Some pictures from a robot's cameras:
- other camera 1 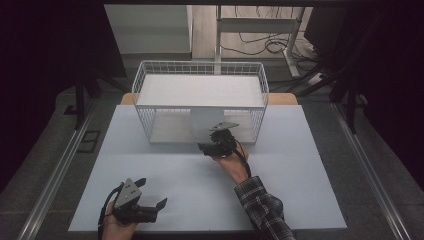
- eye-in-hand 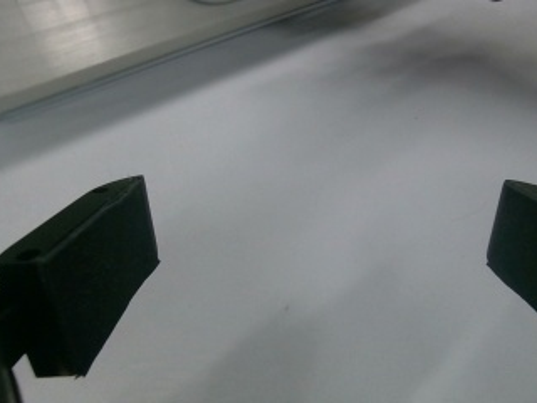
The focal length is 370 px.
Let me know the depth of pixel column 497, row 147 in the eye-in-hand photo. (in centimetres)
20.4 centimeters
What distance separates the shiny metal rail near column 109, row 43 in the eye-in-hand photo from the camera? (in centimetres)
26.0 centimeters
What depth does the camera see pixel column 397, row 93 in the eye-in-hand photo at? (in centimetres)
23.9 centimeters
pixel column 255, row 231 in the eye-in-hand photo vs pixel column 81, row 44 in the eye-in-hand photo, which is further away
Pixel column 81, row 44 in the eye-in-hand photo
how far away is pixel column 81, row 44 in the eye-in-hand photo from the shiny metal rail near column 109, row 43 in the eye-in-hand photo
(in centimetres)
1.9 centimeters
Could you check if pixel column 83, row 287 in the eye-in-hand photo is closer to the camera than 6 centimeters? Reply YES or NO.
NO
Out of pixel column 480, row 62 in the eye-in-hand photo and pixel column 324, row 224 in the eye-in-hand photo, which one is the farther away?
Pixel column 480, row 62 in the eye-in-hand photo
